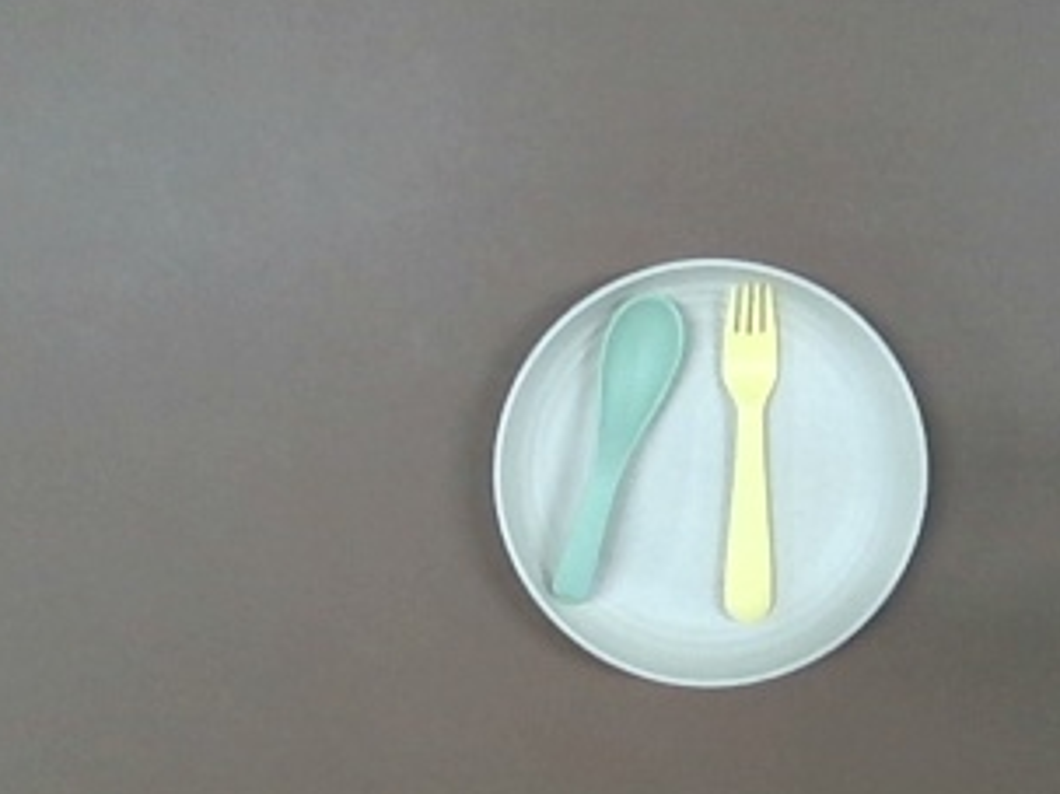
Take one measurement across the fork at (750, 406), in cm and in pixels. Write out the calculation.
True size ≈ 16.1 cm
Edge pixels: (750, 281), (750, 620)
Apparent size = 620 − 281 = 339 px
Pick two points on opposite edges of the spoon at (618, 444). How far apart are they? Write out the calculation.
True size ≈ 14.9 cm
Edge pixels: (580, 600), (656, 295)
Apparent size = √((656 − 580)² + (600 − 295)²) = 314 px
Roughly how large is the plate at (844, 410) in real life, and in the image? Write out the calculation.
True size ≈ 20.2 cm
Edge pixels: (495, 473), (925, 473)
Apparent size = 925 − 495 = 430 px
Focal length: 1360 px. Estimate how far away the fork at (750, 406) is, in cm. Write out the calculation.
Distance = focal length × true size ÷ apparent size = 1360 × 16.1 ÷ 339 = 64.6 cm
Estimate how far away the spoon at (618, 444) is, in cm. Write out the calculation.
Distance = focal length × true size ÷ apparent size = 1360 × 14.9 ÷ 314 = 64.5 cm
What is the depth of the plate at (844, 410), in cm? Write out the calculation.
Distance = focal length × true size ÷ apparent size = 1360 × 20.2 ÷ 430 = 63.9 cm
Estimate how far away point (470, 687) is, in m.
0.666
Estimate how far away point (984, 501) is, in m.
0.648
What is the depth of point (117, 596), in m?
0.666
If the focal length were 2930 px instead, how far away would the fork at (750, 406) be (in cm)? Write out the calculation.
Distance = focal length × true size ÷ apparent size = 2930 × 16.1 ÷ 339 = 139.2 cm
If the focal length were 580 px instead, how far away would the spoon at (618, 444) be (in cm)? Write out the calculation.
Distance = focal length × true size ÷ apparent size = 580 × 14.9 ÷ 314 = 27.5 cm
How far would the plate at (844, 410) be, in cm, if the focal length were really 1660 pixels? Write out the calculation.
Distance = focal length × true size ÷ apparent size = 1660 × 20.2 ÷ 430 = 78.0 cm
